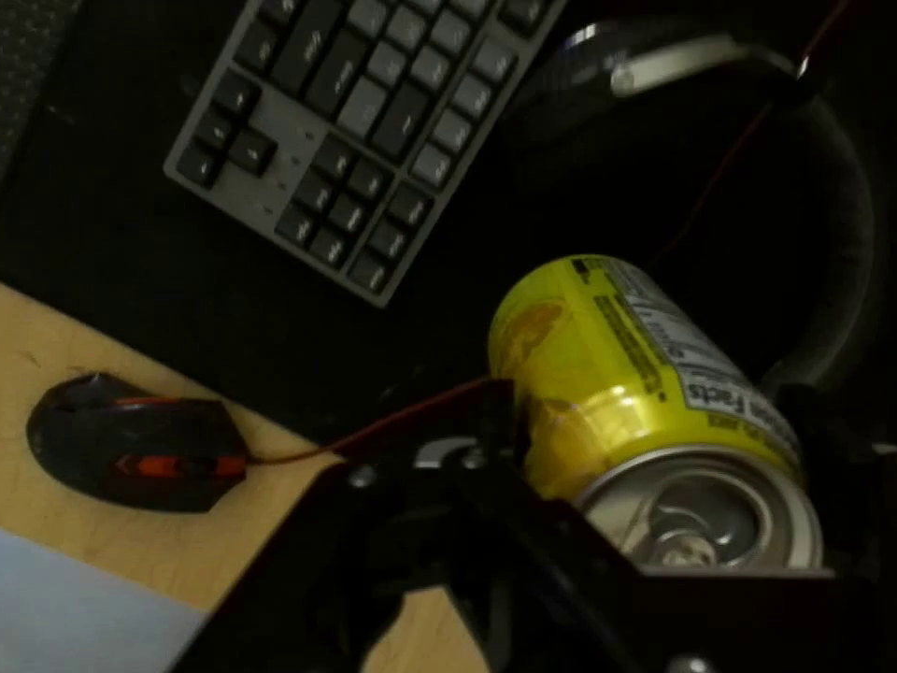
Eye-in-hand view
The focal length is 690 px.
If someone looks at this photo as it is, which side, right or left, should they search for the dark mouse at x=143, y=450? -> Left.
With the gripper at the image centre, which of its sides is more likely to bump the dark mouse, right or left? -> Left.
